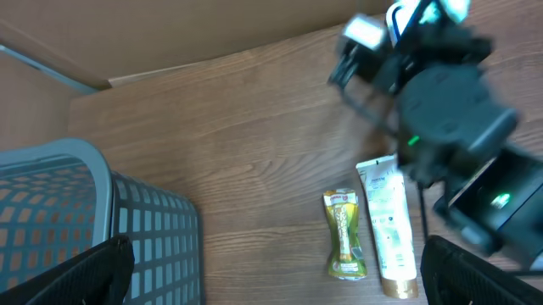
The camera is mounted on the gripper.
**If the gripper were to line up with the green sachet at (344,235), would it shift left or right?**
Right

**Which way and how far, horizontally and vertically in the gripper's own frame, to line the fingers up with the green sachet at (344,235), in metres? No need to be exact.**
0.11 m right, 0.22 m down

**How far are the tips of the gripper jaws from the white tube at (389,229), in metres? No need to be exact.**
Roughly 0.37 m

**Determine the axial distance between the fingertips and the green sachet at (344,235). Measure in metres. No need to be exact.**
Roughly 0.24 m

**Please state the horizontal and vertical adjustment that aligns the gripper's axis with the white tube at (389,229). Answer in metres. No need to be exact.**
0.18 m right, 0.21 m down

